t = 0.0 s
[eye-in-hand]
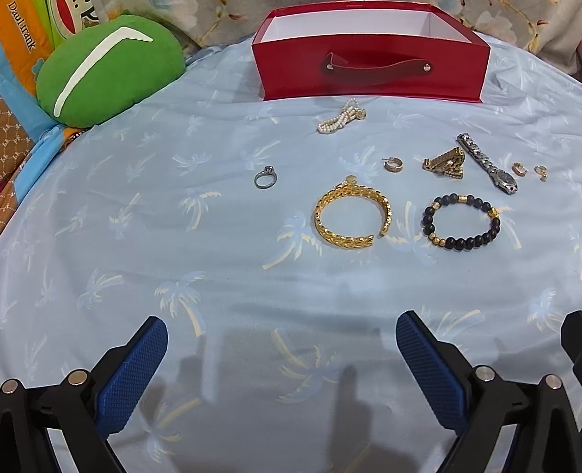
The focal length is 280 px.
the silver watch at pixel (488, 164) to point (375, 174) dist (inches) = 4.8
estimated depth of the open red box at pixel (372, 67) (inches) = 12.2
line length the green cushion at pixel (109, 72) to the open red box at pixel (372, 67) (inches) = 20.3
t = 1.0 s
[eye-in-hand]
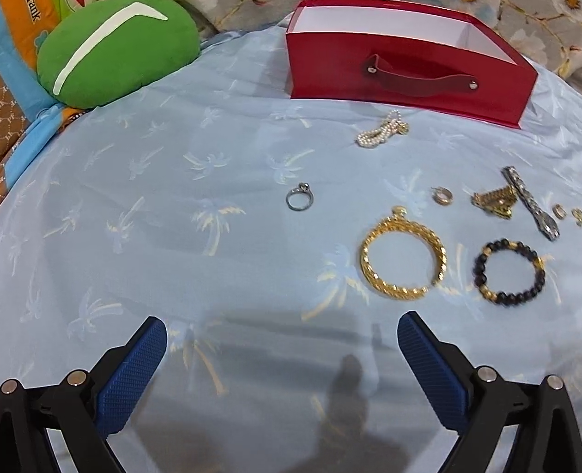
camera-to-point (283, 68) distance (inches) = 15.4
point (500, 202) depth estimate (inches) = 7.4
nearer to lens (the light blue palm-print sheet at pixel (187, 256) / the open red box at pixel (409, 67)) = light blue palm-print sheet
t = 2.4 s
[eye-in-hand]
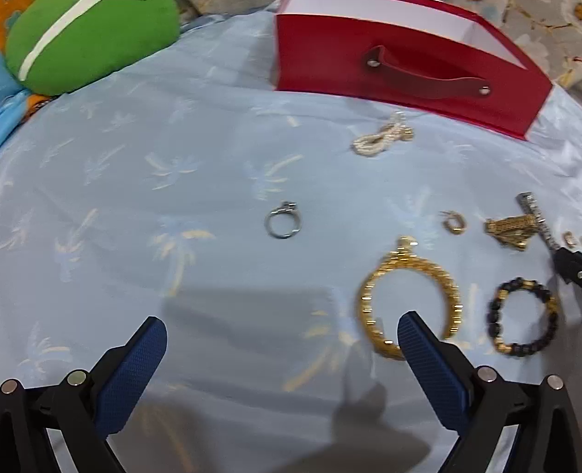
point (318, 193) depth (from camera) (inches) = 7.4
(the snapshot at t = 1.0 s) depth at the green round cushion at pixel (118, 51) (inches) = 14.9
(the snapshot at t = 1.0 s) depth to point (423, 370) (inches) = 3.4
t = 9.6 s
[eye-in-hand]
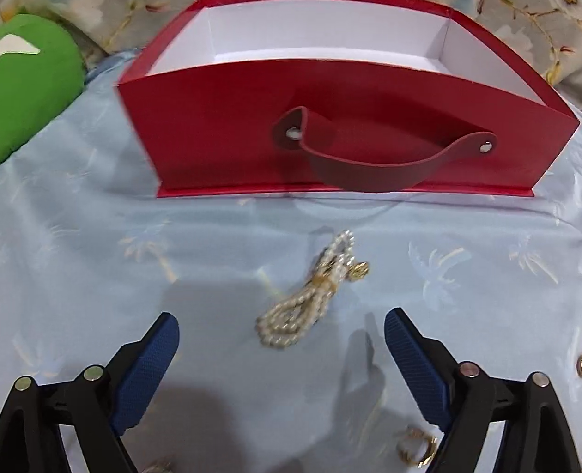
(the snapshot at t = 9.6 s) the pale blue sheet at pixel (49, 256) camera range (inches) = 5.9
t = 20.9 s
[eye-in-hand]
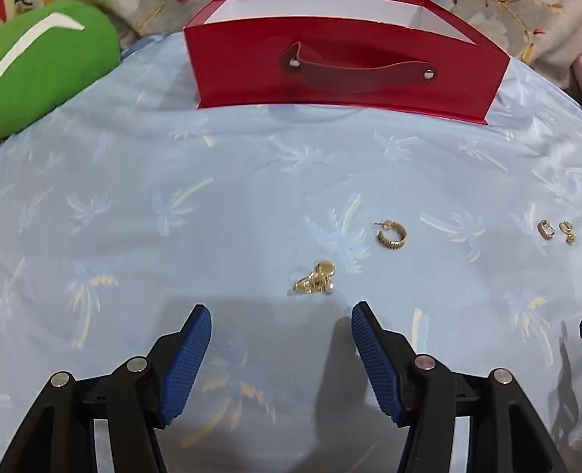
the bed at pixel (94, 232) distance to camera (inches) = 6.3
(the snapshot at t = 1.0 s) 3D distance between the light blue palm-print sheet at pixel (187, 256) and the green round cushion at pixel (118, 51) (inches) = 19.0
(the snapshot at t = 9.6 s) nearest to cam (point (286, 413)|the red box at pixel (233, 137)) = point (286, 413)
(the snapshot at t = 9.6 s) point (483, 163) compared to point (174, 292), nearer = point (174, 292)
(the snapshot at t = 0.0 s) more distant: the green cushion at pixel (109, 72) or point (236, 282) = green cushion at pixel (109, 72)
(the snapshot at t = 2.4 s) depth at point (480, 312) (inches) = 5.4
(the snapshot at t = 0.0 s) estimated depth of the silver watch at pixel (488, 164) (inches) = 8.9
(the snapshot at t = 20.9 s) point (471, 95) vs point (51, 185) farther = point (471, 95)
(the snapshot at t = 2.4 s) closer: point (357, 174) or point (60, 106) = point (357, 174)
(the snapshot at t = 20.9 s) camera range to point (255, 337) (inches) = 4.9
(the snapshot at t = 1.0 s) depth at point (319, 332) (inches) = 6.0
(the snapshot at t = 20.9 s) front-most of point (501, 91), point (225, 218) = point (225, 218)
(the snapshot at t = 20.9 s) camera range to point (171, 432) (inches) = 3.7
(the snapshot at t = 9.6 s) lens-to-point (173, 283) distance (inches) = 5.7
